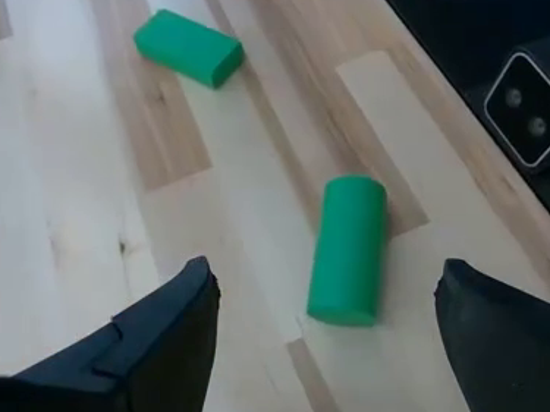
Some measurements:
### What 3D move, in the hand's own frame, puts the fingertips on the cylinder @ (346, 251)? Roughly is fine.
17 millimetres to the right / 31 millimetres down / 82 millimetres forward.

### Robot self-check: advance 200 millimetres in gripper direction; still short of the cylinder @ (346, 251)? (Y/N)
N.

